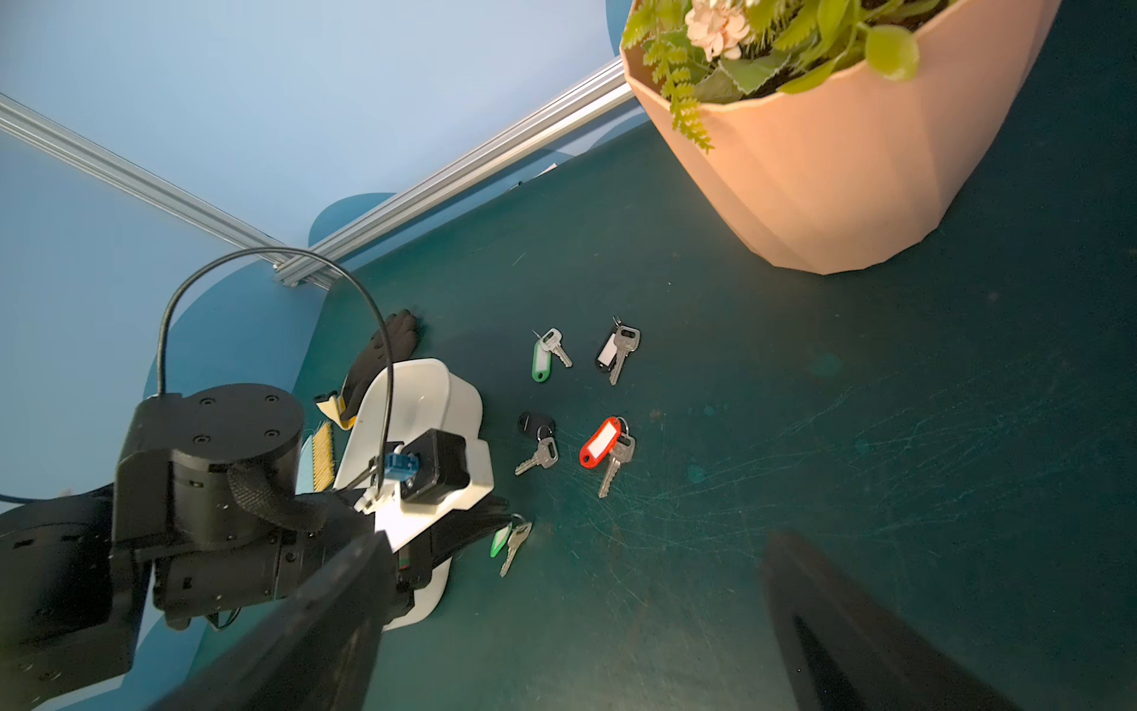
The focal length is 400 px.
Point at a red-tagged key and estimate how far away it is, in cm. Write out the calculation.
Pixel: (601, 442)
Opposite edges: (582, 465), (620, 422)
Apparent size = √((620 - 582)² + (465 - 422)²) = 57 px
Actual size ≈ 5.1 cm
Depth = focal length · actual size / apparent size = 400 · 5.1 / 57 = 35.8 cm
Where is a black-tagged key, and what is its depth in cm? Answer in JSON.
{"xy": [535, 423], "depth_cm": 40.9}
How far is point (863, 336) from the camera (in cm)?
27.5
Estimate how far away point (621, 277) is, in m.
0.422
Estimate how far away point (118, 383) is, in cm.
63.4
